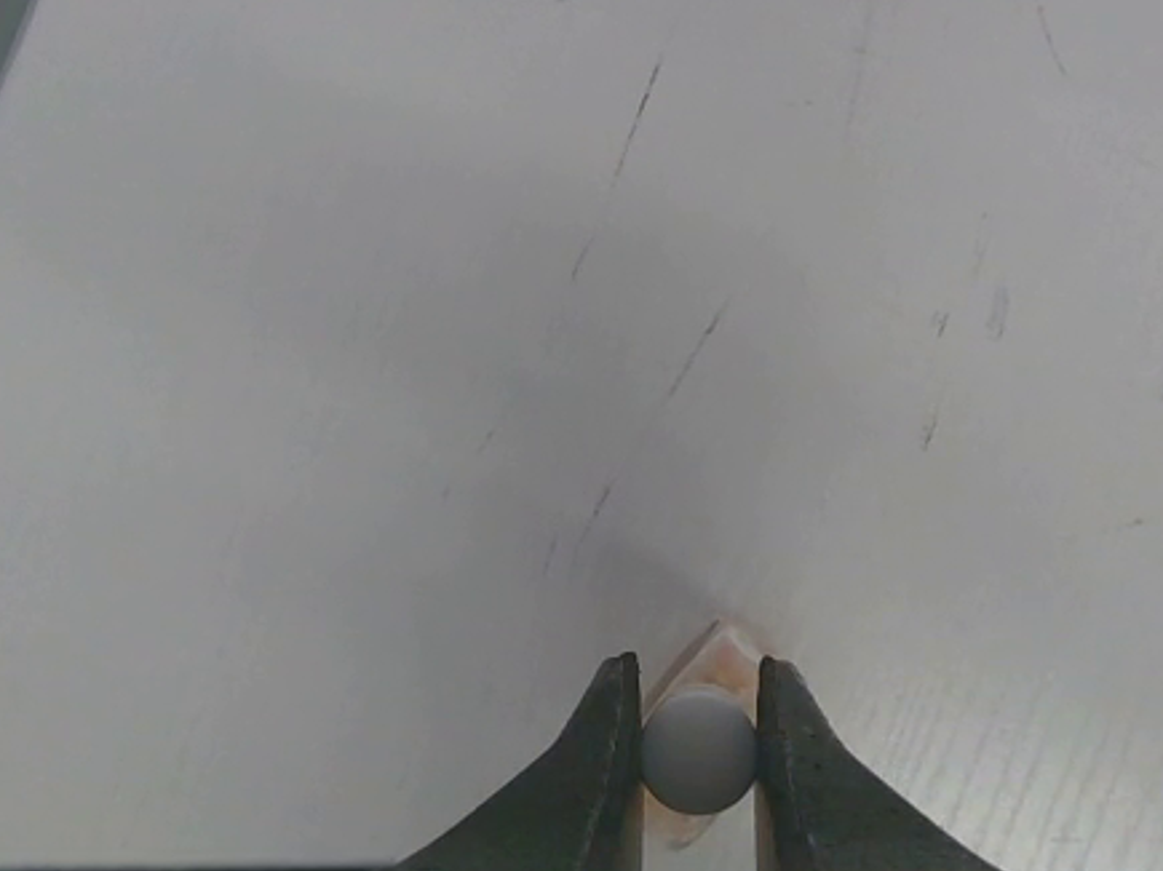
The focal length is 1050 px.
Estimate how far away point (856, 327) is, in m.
0.198
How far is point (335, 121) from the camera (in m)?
0.201
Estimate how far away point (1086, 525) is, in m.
0.196
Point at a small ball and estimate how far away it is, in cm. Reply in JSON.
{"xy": [696, 746], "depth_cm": 12.2}
